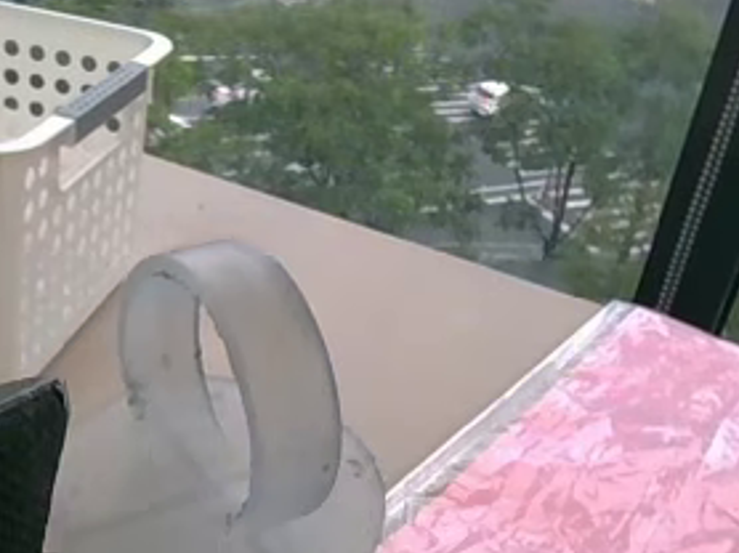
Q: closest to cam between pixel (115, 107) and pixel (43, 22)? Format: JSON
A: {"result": "pixel (115, 107)"}
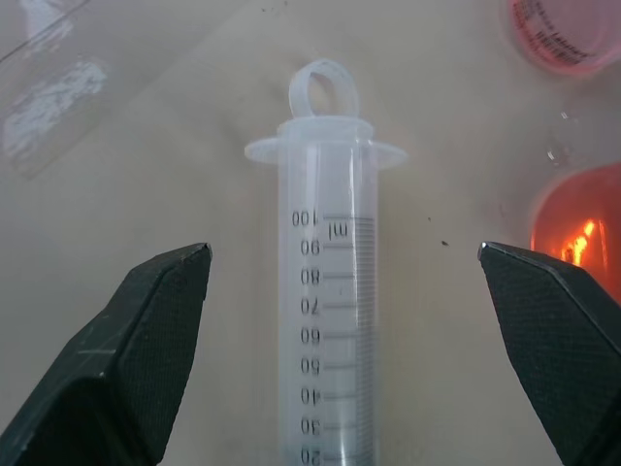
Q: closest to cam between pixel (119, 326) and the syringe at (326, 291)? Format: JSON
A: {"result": "pixel (119, 326)"}
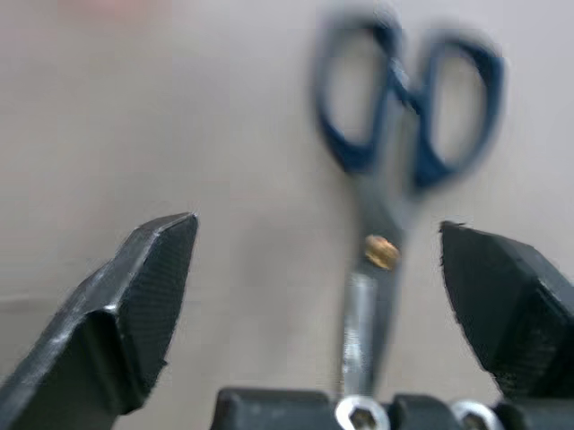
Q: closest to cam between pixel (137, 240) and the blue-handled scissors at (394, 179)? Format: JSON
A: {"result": "pixel (137, 240)"}
